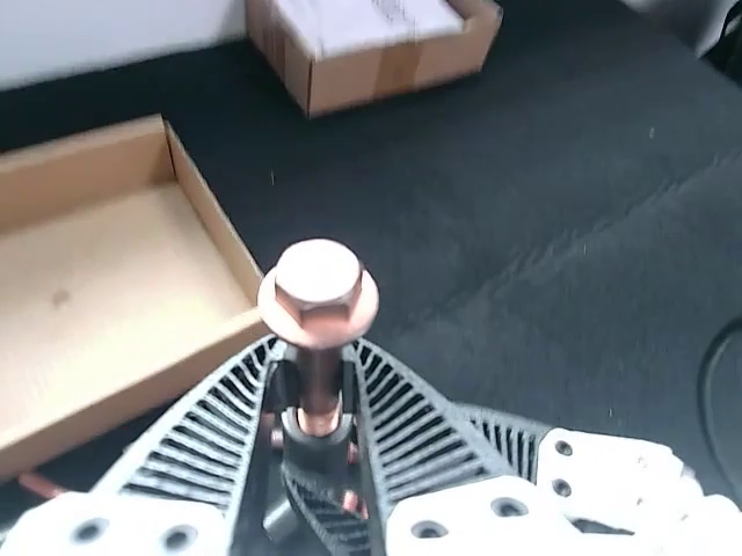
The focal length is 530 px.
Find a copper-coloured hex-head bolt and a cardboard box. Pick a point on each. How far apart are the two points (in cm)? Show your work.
Copper-coloured hex-head bolt: at (318, 300), depth ≈ 8.7 cm
Cardboard box: at (364, 75), depth ≈ 41.2 cm
Difference across the image ≈ 15.7 cm
Depth difference = 41.2 - 8.7 = 32.5 cm
Distance = √(difference across the image² + depth difference²) = √(15.7² + 32.5²) = 36.1 cm
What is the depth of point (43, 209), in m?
0.301
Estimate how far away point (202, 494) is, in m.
0.081
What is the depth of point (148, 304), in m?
0.289
